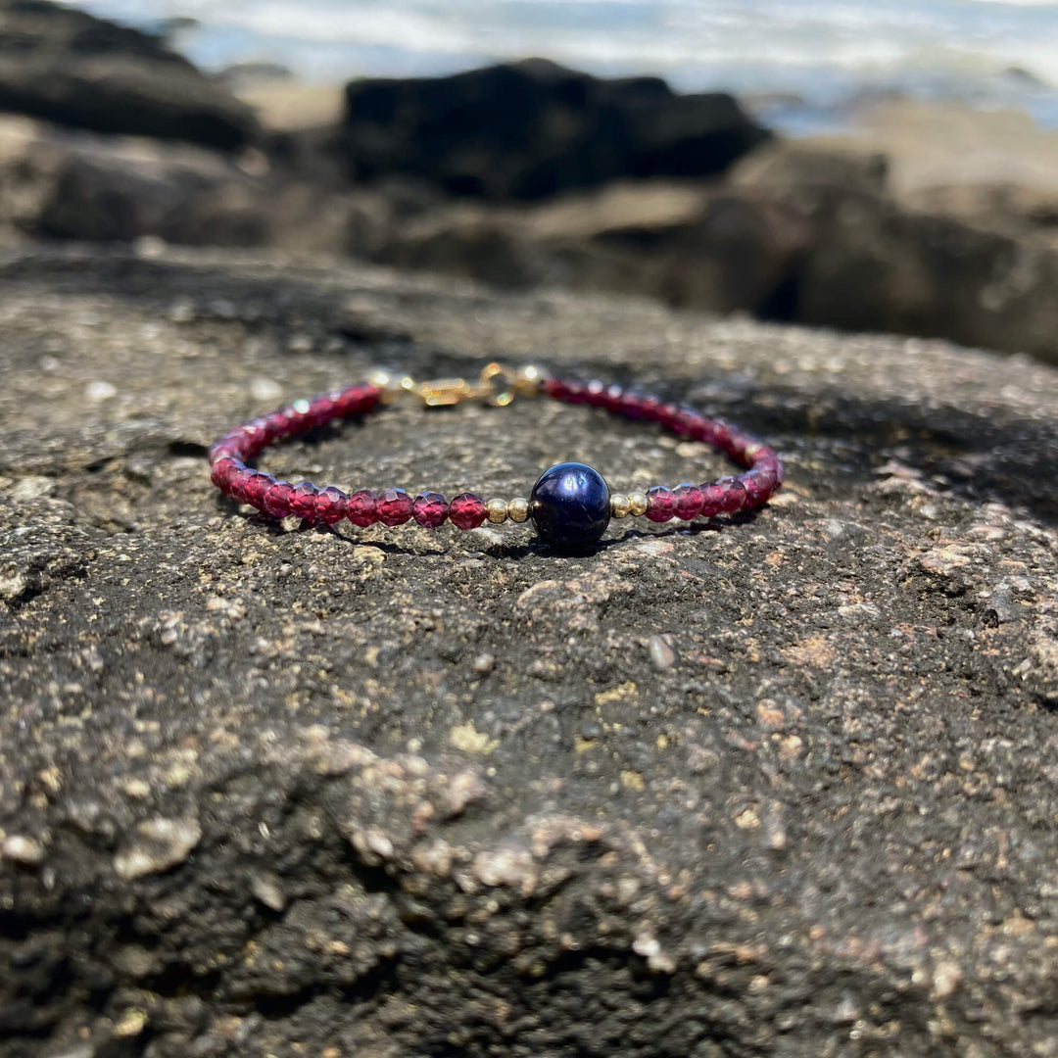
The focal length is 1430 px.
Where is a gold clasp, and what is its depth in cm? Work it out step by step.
Pixel: (460, 388)
Endpoints: (375, 384), (543, 382)
Size in the image = sqrt((543 - 375)**2 + (384 - 382)**2) = 168 px
True size ~ 2.1 cm
Depth = focal length * true size / size in the image = 1430 * 2.1 / 168 = 17.9 cm
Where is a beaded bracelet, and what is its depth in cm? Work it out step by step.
Pixel: (553, 495)
Endpoints: (210, 457), (781, 470)
Size in the image = sqrt((781 - 210)**2 + (470 - 457)**2) = 571 px
True size ~ 6.0 cm
Depth = focal length * true size / size in the image = 1430 * 6.0 / 571 = 15.0 cm
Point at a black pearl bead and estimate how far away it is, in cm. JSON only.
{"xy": [570, 505], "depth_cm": 14.3}
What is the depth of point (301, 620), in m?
0.133
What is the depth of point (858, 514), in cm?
15.3
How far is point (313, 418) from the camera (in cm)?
16.9
